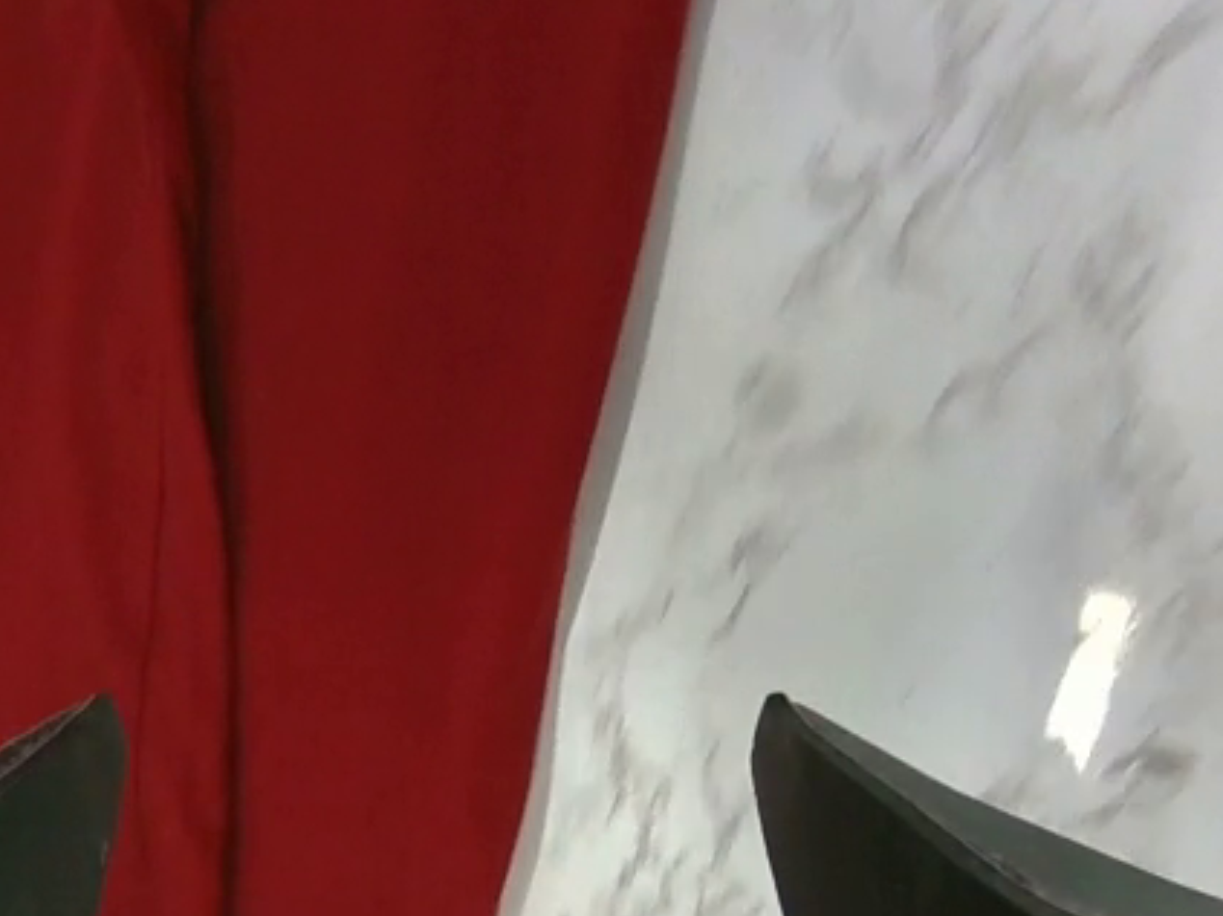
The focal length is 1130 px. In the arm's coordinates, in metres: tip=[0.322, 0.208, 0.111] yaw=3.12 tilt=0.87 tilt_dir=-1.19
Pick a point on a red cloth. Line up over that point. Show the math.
Red cloth: pixel (391, 212)
Spot straight below the gripper: (631, 635)
Error right in the image: about -0.051 m
Error up in the image: about 0.090 m
Image right, in the arm's axes = (cos(yaw), sin(yaw)) = (cos(3.12), sin(3.12)) = (-1.000, 0.022)
Image up, in the arm's axes = (-sin(yaw), cos(yaw)) = (-0.022, -1.000)
Move = error right * image right + error up * image up = -0.051 * (-1.000, 0.022) + 0.090 * (-0.022, -1.000) = (0.049, -0.091) m
Target = tip + move = (0.322, 0.208) + (0.049, -0.091) = (0.371, 0.117) m
Length of the move = sqrt(0.049^2 + (-0.091)^2) = 0.103 m
Lined up to begin with (within 0.02 m)? 0.103 >= 0.02, so no
